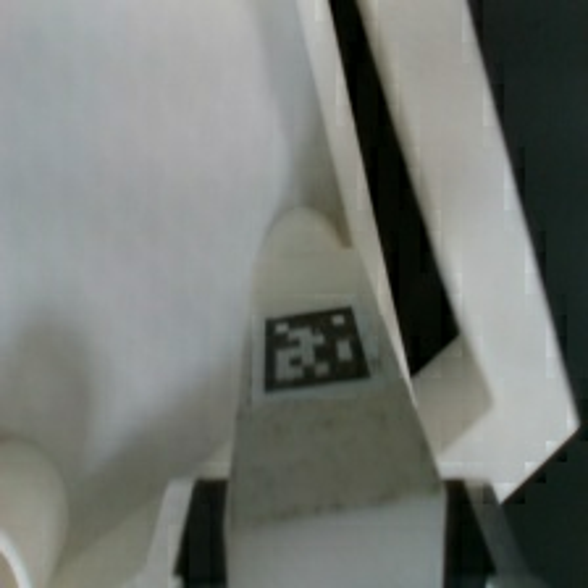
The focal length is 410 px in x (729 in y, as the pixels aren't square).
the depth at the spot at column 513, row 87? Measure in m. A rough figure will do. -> 0.13 m.
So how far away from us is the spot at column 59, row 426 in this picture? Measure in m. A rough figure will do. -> 0.14 m.
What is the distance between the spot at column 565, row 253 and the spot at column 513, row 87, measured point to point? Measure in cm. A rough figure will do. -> 4 cm.
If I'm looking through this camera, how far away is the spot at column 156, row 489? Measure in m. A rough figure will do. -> 0.14 m.
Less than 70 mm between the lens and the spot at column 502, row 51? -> No.
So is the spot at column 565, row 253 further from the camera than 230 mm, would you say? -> No.
